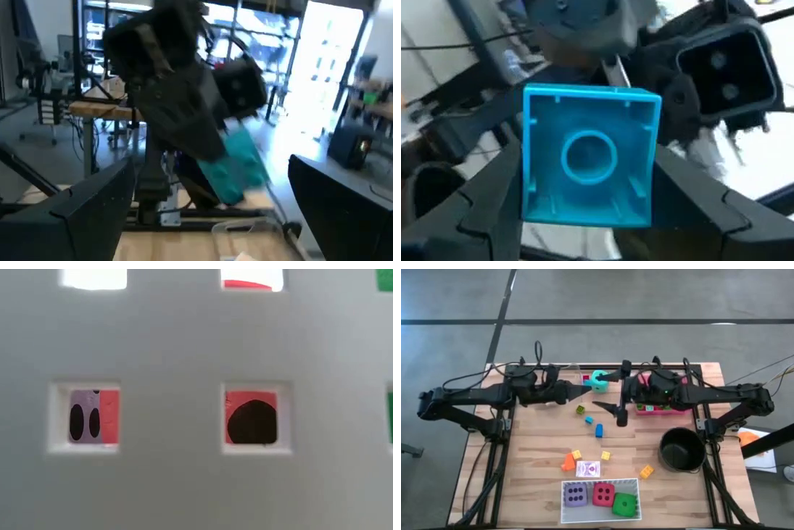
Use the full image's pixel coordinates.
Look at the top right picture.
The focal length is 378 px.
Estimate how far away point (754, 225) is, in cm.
6.1
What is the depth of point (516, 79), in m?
1.079
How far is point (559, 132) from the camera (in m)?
0.097
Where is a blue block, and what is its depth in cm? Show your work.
Position in the image: (591, 156)
Edge pixels: (585, 225), (592, 87)
Apparent size = √((592 - 585)² + (225 - 87)²) = 138 px
True size ≈ 3.4 cm
Distance from the camera = focal length × true size / apparent size = 378 × 3.4 / 138 = 9.3 cm
